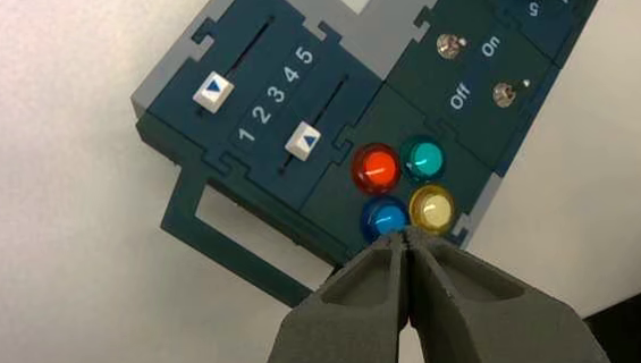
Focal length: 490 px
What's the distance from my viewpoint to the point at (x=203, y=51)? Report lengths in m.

0.277m.

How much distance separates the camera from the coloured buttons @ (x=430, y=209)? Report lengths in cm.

30.8cm.

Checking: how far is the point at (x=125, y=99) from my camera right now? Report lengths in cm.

34.1cm.

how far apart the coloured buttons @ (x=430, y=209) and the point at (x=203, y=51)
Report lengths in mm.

164mm.

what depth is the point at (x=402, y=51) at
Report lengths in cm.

31.3cm.

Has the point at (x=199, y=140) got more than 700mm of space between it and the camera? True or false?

False.

